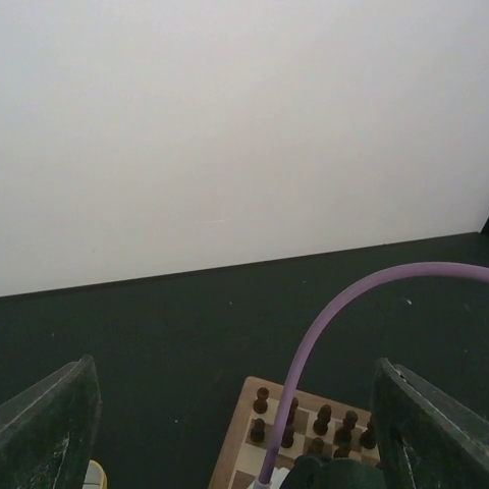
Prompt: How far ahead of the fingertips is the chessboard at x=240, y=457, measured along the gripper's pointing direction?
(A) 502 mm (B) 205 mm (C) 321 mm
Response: B

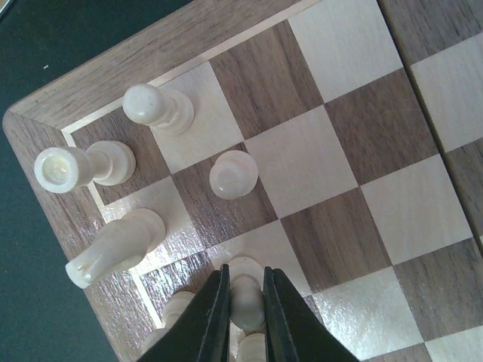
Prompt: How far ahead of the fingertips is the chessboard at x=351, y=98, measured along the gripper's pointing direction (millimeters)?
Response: 29 mm

